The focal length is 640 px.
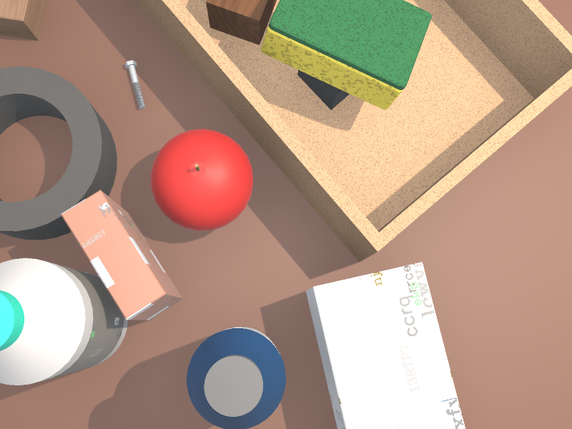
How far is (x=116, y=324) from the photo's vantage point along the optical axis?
42.7 centimetres

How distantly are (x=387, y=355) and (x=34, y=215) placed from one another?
0.249m

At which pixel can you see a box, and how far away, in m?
(121, 257), 0.382 m

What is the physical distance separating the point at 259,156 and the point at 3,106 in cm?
18.7

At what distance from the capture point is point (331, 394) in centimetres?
44.5

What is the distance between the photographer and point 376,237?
40.5 centimetres

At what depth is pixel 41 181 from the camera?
1.566 ft

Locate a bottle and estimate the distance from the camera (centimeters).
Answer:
(236,378), 32.5 centimeters

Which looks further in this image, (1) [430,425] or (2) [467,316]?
(2) [467,316]

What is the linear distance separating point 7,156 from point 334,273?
261 millimetres

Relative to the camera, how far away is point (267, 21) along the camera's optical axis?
499 mm

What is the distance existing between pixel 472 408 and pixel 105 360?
26.8 centimetres

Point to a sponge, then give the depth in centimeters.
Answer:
[350,43], 41.7 centimeters

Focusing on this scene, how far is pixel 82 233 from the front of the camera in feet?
1.258

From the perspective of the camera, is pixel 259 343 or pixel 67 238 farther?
pixel 67 238

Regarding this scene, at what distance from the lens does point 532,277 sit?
48.2 cm

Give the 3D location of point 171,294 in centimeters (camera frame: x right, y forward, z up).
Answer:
(-7.3, 40.5, -5.1)

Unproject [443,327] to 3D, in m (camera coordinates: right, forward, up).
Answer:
(0.117, 0.473, -0.084)

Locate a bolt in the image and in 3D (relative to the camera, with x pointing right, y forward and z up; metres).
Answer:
[135, 82], at (-0.115, 0.487, 0.101)

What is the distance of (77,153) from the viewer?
433 millimetres
